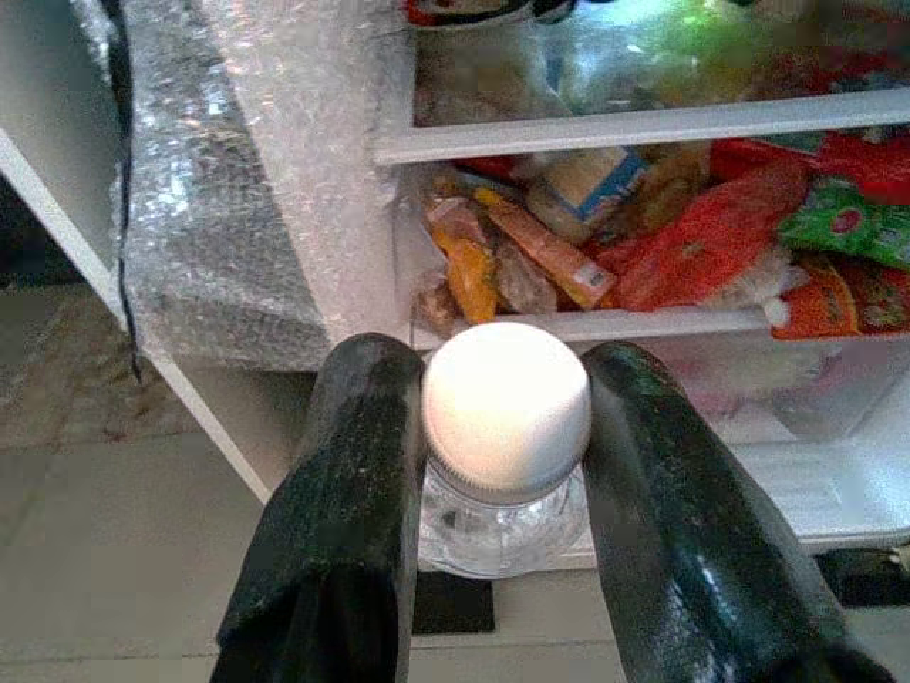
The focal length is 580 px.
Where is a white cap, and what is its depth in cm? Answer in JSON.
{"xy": [506, 397], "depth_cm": 8.6}
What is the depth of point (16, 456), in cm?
95.8
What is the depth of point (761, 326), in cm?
54.2
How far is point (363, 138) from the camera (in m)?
0.398
